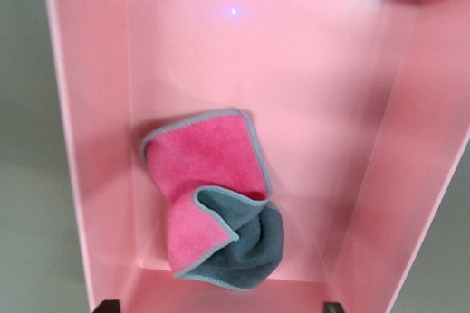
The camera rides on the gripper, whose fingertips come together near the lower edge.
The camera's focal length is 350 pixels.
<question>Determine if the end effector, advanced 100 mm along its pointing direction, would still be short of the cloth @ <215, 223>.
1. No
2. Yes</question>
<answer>2.</answer>
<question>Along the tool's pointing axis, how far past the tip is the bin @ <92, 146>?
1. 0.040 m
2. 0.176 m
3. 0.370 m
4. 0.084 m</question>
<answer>4.</answer>
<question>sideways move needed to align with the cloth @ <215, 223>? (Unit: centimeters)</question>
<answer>1.7 cm left</answer>
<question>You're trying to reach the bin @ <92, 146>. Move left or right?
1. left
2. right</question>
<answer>1.</answer>
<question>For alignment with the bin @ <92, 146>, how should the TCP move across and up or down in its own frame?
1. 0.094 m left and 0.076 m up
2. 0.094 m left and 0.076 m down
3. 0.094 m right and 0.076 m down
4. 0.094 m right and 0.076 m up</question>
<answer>1.</answer>
